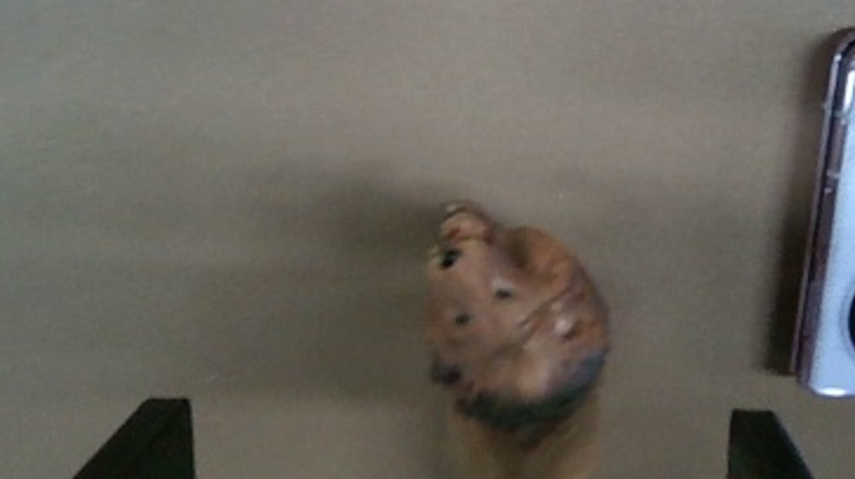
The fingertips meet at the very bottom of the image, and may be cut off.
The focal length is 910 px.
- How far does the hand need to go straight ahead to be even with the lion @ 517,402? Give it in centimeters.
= 2.0
